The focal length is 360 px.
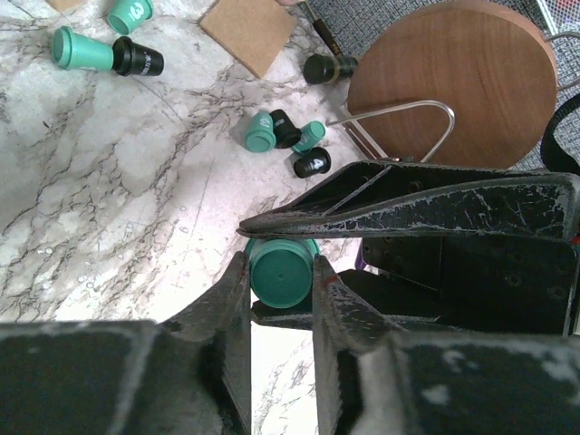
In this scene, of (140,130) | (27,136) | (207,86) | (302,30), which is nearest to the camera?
(27,136)

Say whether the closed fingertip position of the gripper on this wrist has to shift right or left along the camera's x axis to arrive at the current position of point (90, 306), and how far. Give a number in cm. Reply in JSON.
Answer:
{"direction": "left", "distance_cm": 15.3}

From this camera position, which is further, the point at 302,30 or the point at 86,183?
the point at 302,30

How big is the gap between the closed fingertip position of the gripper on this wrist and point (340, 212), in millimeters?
34

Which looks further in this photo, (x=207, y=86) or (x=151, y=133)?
(x=207, y=86)

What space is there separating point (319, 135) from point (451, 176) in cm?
30.7

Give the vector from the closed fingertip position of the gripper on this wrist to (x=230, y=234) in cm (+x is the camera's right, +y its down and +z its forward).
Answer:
(-5.6, -0.1, 22.7)

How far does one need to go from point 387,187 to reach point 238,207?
242 millimetres

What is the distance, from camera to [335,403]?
0.063 metres

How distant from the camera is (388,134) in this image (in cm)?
51.1

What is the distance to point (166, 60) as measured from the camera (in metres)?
0.393

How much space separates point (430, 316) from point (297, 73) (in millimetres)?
454

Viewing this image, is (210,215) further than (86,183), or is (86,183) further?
(210,215)

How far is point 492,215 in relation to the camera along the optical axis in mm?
129

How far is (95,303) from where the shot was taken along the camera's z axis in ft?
0.929

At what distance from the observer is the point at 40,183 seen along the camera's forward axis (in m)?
0.285

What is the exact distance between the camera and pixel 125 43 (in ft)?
1.088

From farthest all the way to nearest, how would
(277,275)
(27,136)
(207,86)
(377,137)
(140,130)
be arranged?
(377,137) > (207,86) > (140,130) > (27,136) > (277,275)

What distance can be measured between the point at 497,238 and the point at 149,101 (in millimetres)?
344

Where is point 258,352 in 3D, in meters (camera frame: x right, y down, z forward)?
(-0.031, 0.134, 0.354)

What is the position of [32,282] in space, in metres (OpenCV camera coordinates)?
(-0.193, 0.048, 0.263)

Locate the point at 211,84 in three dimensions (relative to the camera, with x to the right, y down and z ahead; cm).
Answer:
(-9.3, -16.0, 42.1)

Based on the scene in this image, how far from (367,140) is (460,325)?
0.411 meters

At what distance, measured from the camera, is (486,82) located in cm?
40.7

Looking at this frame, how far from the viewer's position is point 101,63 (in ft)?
1.073

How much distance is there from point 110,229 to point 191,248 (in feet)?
0.245

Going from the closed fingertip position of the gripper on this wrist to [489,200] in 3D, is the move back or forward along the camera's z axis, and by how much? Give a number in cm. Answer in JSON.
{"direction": "back", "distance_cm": 2.1}
